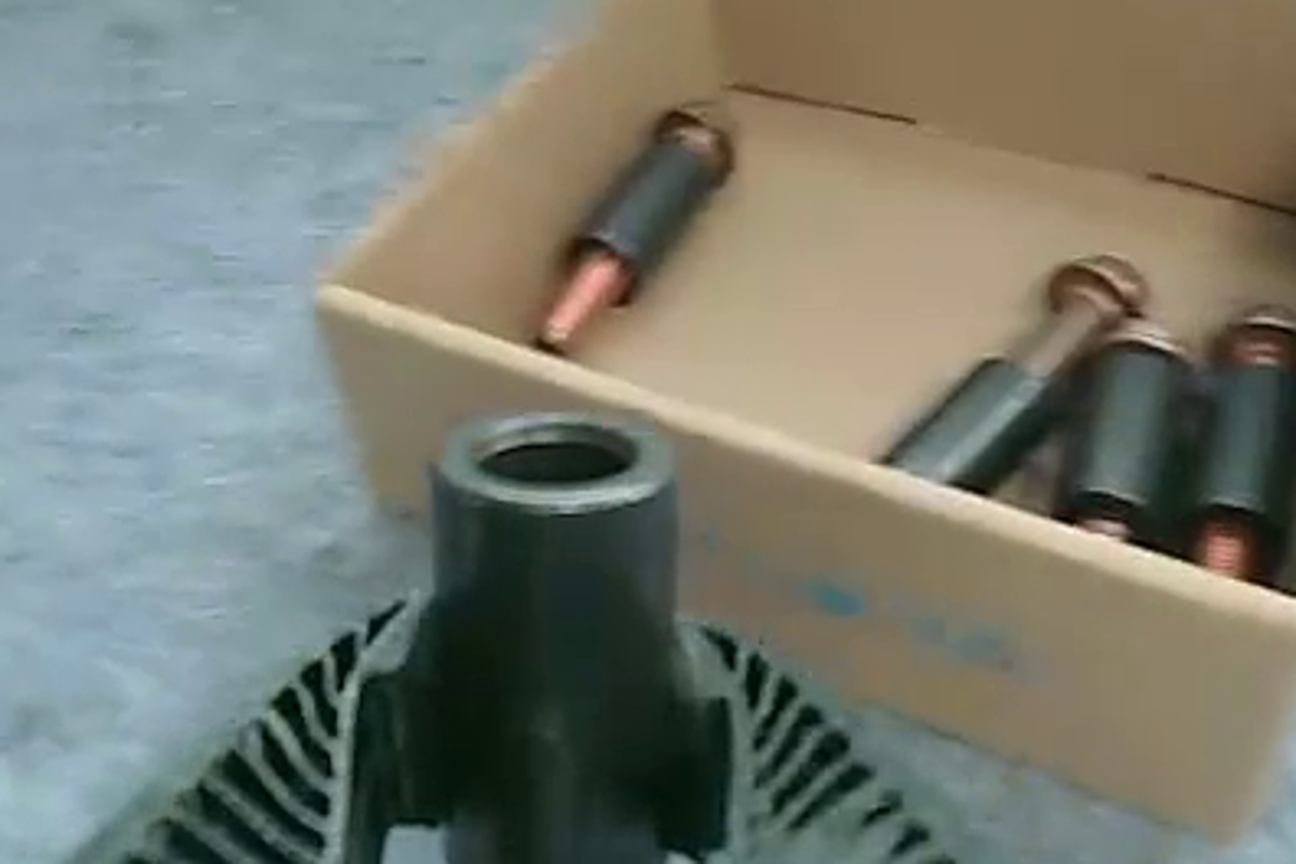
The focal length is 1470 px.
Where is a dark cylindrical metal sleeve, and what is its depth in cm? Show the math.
Pixel: (548, 626)
Edges: (429, 677), (681, 656)
Size in pixels = sqrt((681 - 429)^2 + (677 - 656)^2) = 253 px
Actual size ≈ 1.9 cm
Distance = focal length * actual size / size in pixels = 1470 * 1.9 / 253 = 11.0 cm
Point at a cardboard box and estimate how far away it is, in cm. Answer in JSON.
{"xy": [976, 109], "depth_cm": 32.7}
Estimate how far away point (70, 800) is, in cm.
23.1
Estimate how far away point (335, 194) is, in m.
0.34
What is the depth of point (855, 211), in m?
0.32
